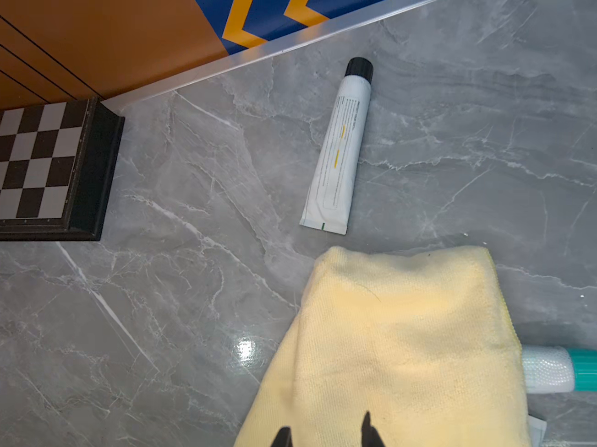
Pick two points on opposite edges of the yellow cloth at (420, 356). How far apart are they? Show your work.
Real size: about 21.3 cm
Opposite edges: (264, 376), (519, 344)
Size in pixels = sqrt((519 - 264)^2 + (376 - 344)^2) = 257 px
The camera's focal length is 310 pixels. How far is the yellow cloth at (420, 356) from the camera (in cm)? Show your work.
Distance = focal length * real size / size in pixels = 310 * 21.3 / 257 = 25.7 cm
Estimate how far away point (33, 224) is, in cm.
35.9
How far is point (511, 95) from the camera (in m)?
0.29
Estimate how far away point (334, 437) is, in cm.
25.0
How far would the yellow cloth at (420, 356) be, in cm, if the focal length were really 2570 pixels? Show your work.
Distance = focal length * real size / size in pixels = 2570 * 21.3 / 257 = 213.0 cm
